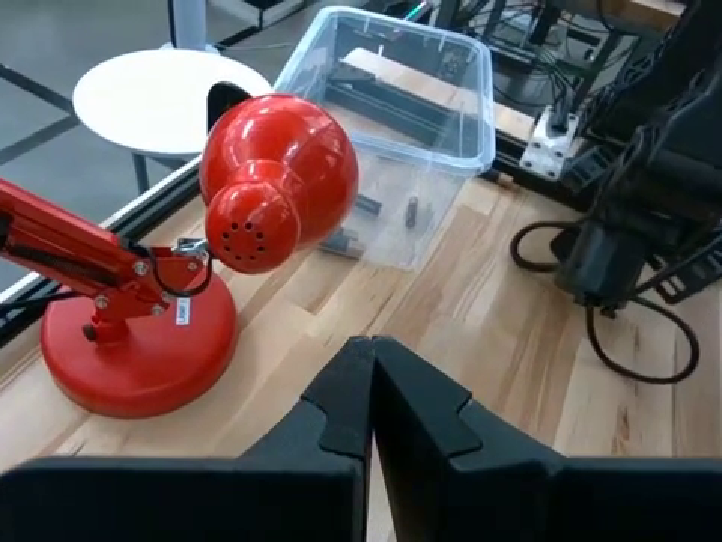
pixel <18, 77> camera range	204.9cm
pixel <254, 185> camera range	27.6cm
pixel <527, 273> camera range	52.9cm
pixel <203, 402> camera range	36.4cm
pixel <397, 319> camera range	45.4cm
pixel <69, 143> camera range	181.9cm
